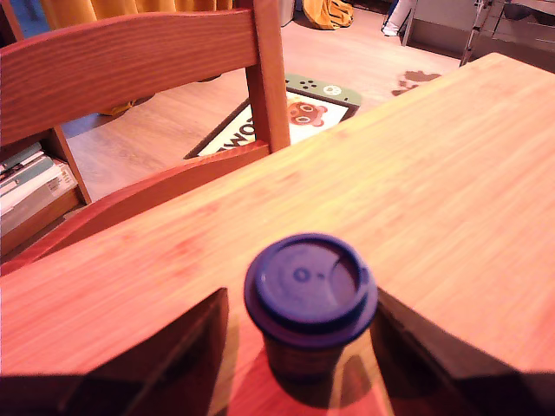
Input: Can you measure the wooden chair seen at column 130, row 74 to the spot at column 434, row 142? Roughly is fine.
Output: 23 centimetres
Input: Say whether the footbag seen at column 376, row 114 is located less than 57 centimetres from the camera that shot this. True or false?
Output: I don't see any footbag in this image.
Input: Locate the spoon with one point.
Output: I can't tell, because I don't see any spoon.
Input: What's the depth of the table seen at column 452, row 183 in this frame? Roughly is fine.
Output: 20 centimetres
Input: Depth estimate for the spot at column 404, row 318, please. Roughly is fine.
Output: 10 centimetres
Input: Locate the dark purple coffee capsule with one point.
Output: column 310, row 299
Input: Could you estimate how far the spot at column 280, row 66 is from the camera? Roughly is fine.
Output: 38 centimetres
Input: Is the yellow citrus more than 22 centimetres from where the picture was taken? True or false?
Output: I can't spot any yellow citrus.
